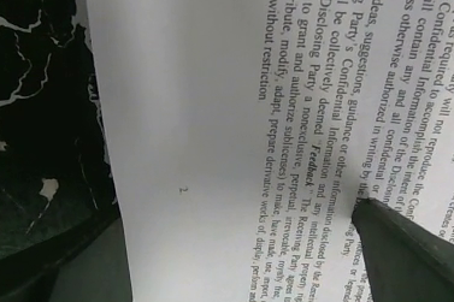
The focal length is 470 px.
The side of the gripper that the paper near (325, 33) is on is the right.
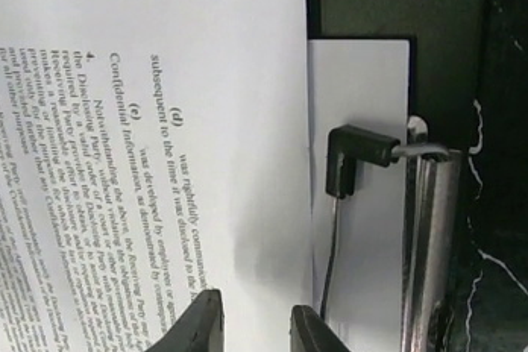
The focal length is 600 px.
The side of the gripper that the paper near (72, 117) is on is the left.
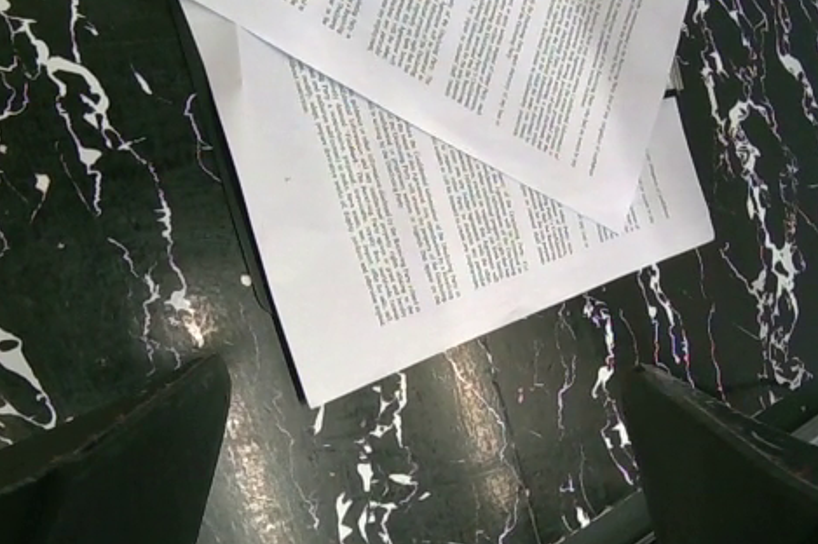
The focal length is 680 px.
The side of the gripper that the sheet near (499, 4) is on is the right.
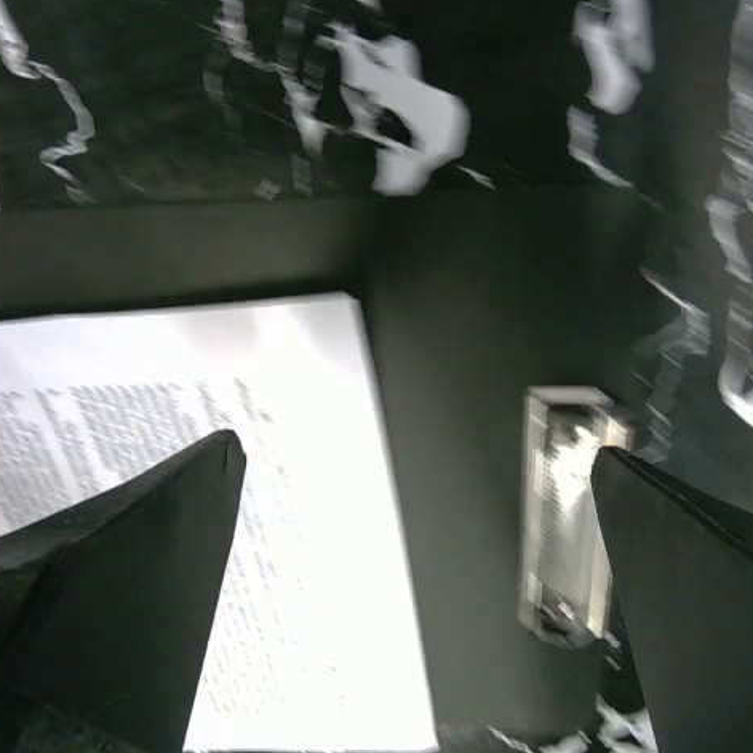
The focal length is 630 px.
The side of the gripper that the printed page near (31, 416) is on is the left.
